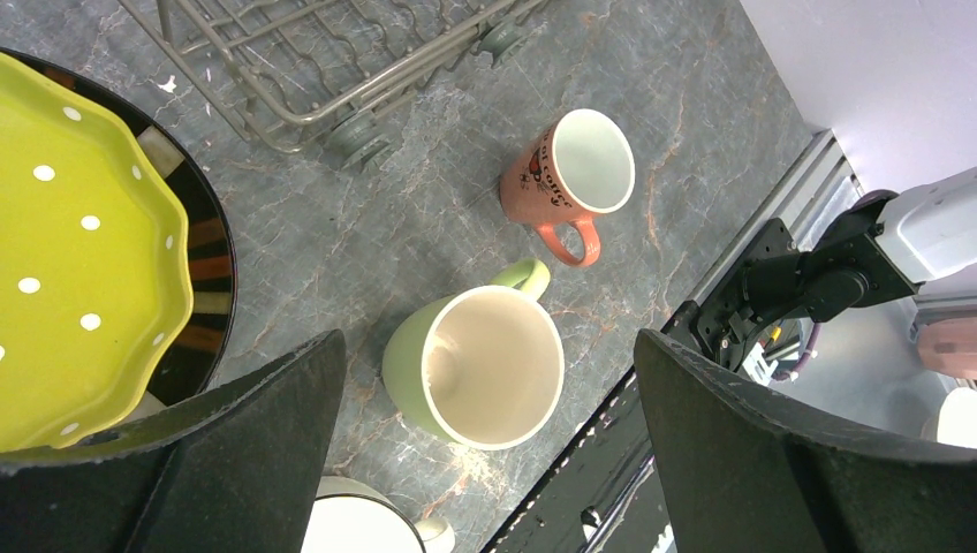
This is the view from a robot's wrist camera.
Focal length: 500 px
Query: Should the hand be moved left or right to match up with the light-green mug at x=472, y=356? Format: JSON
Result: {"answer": "left"}
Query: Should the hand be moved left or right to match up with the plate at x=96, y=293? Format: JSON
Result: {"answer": "left"}
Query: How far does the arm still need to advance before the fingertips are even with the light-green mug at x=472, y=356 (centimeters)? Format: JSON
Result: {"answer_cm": 9.0}
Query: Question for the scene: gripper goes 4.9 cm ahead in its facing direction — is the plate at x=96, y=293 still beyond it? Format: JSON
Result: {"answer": true}
